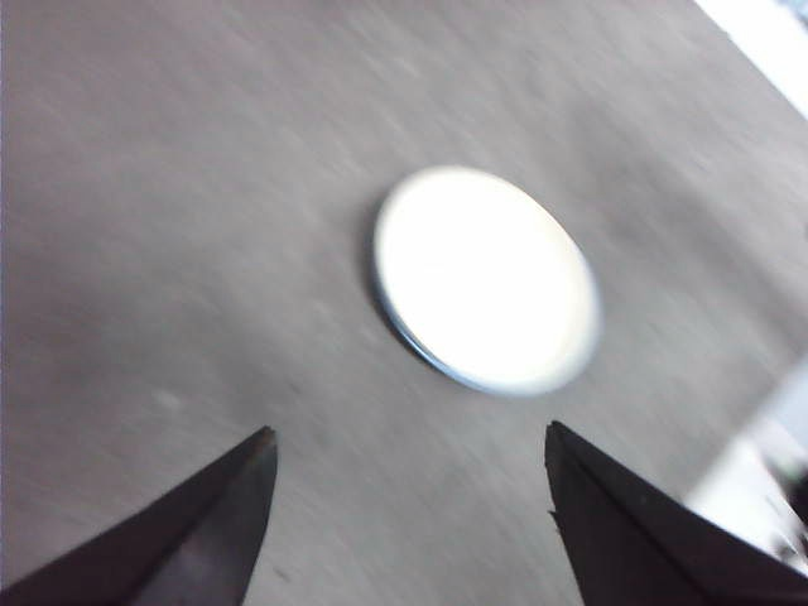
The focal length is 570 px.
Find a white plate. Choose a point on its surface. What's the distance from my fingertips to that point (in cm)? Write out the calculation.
Where the fingertips would meet: at (418, 441), depth ≈ 12.3 cm
White plate: at (486, 284), depth ≈ 50.2 cm
Forward = object depth − fingertip depth = 50.2 − 12.3 = 37.9 cm
Right of the fingertips ≈ 6.3 cm
Down from the fingertips ≈ -4.6 cm
Straight-line distance = √(forward² + right² + down²) = √(37.9² + 6.3² + (-4.6)²) = 38.7 cm
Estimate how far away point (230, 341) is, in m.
0.404
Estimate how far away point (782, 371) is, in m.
0.579
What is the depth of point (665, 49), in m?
0.792
